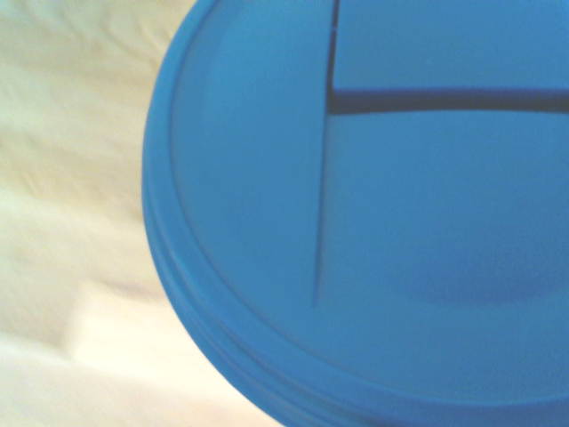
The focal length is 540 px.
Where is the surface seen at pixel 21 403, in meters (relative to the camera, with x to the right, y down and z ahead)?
(-0.184, 0.136, 0.380)

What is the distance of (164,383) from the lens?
0.40 meters

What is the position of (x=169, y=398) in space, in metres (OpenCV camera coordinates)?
(-0.084, 0.137, 0.392)

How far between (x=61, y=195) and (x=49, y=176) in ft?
0.06

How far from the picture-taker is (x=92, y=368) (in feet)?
1.29

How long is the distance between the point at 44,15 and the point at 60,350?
0.958 feet

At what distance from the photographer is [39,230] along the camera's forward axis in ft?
1.39

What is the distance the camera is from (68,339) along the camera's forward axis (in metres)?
0.40

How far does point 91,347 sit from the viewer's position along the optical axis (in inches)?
15.68

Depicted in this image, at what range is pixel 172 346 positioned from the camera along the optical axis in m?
0.41

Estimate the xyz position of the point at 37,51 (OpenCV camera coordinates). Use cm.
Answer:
(-21.5, -13.6, 47.2)

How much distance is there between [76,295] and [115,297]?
28mm

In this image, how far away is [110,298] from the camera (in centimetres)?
41.2

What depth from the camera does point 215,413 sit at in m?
0.39

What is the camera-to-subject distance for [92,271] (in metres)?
0.42

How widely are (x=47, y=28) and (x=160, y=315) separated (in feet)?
0.90

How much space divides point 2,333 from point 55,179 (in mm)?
124

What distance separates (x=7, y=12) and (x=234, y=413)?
392 mm
